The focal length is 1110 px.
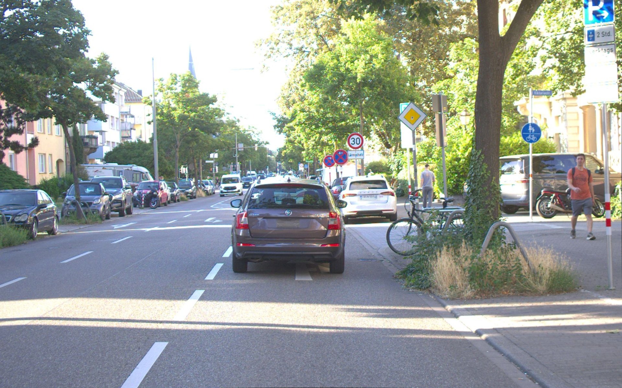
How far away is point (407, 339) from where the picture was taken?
1052 centimetres

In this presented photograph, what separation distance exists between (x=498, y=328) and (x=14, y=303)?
6.00m

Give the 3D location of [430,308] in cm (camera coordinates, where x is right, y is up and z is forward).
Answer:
(142, -138, 1296)

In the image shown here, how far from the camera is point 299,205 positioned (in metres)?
15.9

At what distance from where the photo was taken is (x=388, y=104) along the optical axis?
38673mm

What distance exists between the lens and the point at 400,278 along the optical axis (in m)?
16.5

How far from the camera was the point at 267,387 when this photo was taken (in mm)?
7933

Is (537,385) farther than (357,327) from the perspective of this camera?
No

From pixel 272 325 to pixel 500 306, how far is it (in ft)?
9.57

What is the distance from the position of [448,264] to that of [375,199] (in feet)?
64.7

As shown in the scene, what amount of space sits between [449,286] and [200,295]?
10.3 feet

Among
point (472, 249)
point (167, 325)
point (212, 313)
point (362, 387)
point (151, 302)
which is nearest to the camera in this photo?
point (362, 387)

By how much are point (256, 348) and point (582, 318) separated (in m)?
3.58

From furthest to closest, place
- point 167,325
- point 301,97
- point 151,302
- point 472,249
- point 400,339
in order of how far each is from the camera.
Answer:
point 301,97 → point 472,249 → point 151,302 → point 167,325 → point 400,339

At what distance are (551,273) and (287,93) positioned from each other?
164 ft

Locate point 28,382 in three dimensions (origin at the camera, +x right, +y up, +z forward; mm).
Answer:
(-2057, -1404, 8144)

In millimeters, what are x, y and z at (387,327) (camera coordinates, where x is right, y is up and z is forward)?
(789, -1374, 11150)

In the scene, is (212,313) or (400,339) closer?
(400,339)

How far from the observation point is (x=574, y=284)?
530 inches

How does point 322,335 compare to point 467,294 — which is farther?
point 467,294

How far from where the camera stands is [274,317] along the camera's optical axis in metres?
11.8

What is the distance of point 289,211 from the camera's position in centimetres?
1593

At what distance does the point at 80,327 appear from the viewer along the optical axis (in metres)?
10.9
